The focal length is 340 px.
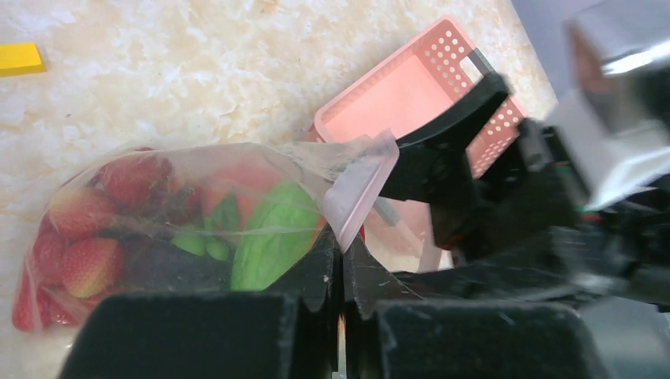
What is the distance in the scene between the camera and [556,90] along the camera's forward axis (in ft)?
2.303

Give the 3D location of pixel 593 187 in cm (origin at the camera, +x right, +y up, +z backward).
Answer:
(10.5, 0.1, -14.0)

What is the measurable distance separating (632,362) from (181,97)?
822 millimetres

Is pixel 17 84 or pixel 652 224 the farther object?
pixel 17 84

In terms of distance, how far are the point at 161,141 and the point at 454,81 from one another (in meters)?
0.426

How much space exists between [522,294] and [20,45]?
1.491 ft

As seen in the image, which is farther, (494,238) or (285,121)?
(285,121)

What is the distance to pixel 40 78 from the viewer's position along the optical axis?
13.10 inches

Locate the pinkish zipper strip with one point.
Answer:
(359, 189)

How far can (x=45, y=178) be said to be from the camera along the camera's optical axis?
315mm

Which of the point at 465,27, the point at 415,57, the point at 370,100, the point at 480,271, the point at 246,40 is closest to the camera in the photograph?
the point at 480,271

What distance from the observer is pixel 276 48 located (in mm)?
451

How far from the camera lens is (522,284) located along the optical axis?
125mm

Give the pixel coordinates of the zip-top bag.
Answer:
(158, 213)

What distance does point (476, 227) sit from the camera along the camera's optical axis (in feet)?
0.645

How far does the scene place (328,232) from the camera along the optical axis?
133mm

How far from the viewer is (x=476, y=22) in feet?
2.109

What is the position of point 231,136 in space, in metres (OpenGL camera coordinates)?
(-0.127, 0.061, -0.397)

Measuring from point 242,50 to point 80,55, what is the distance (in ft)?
0.561
